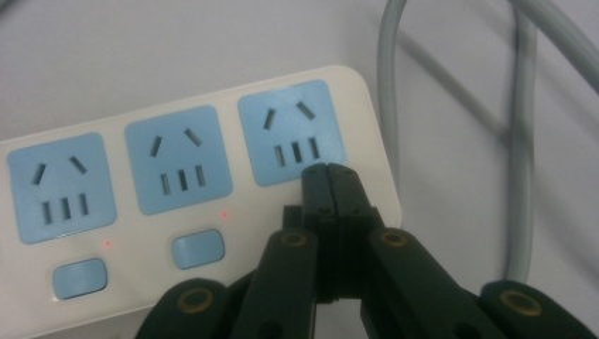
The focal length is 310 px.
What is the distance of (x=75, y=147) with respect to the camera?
110 mm

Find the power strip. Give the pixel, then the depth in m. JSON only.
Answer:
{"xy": [127, 233], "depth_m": 0.108}

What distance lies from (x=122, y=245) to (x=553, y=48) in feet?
0.692

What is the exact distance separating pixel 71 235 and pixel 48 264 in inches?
0.49

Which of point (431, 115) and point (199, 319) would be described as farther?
point (431, 115)

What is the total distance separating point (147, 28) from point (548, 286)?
8.73 inches

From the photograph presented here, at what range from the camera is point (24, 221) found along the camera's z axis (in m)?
0.107

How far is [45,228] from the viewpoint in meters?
0.107

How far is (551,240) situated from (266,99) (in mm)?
144

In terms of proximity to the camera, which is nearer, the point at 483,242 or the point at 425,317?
the point at 425,317

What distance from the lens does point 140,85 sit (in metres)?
0.144

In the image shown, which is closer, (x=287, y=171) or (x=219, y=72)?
(x=287, y=171)

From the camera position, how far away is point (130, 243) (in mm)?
107

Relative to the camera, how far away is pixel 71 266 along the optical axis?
0.106 meters

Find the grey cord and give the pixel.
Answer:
(522, 141)

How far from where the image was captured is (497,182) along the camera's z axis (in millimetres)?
143

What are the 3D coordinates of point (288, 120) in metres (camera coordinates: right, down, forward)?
(-0.004, -0.018, 0.113)

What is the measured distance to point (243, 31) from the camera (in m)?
0.148

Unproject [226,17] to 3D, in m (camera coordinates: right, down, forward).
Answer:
(-0.035, -0.074, 0.148)
